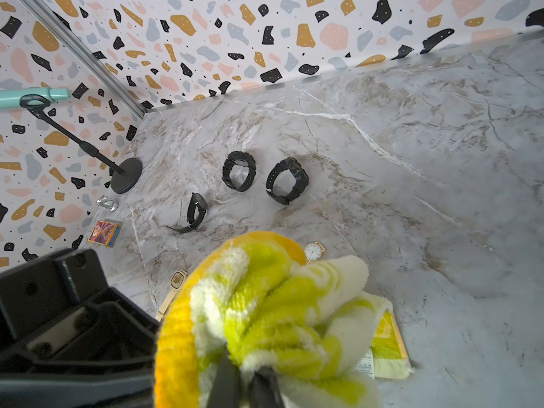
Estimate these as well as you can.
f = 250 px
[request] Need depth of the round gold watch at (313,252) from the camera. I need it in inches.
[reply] 16.1
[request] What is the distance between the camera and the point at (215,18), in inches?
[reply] 22.2
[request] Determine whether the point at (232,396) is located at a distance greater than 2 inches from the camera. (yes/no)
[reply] Yes
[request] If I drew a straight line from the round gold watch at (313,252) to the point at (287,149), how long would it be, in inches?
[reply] 8.9
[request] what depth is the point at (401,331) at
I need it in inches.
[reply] 13.2
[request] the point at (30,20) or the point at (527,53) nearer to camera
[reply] point at (527,53)
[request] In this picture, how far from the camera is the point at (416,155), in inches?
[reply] 17.1
